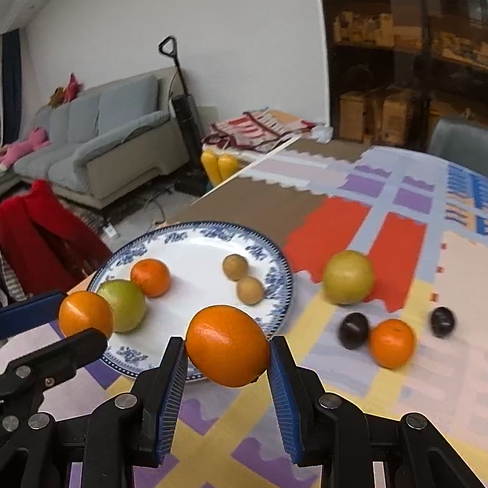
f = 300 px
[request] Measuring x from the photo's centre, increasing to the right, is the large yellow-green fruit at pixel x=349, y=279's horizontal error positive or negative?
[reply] positive
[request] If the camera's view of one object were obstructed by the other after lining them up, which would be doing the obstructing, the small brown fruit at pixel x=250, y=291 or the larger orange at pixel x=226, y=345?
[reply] the larger orange
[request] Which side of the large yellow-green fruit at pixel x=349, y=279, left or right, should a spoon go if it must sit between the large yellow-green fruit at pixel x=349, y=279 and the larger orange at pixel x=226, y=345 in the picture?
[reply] left
